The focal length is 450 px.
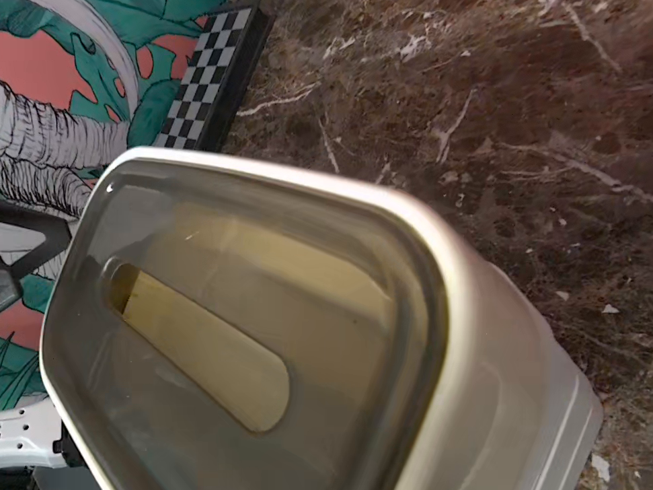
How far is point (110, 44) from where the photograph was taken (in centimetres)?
69.2

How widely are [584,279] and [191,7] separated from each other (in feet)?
2.37

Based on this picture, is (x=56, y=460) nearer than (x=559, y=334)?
No

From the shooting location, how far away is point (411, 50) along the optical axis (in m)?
0.54

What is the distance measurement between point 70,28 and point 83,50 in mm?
32

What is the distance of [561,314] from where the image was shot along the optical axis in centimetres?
38.6

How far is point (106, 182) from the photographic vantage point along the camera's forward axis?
0.20m

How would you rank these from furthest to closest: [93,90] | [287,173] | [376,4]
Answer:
[93,90], [376,4], [287,173]

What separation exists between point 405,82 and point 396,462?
488mm

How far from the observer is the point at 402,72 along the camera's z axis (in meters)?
0.54

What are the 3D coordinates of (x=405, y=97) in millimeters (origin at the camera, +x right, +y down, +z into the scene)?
(75, -142, 525)

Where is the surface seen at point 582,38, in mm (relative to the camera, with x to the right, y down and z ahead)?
(199, -155, 451)

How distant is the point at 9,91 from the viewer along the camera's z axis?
1.909 ft

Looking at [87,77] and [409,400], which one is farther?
[87,77]

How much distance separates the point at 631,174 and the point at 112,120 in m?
0.67

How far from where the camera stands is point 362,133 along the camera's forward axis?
539 mm

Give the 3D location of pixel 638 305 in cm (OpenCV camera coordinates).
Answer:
(20.1, 4.1, 36.6)

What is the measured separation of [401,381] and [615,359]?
32.1 centimetres

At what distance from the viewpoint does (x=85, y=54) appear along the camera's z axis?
2.172ft

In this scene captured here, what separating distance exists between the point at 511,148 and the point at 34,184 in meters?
0.63

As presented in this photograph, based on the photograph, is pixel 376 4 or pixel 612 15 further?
pixel 376 4

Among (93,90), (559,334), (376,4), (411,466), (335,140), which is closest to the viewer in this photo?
(411,466)

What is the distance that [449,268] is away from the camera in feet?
0.32
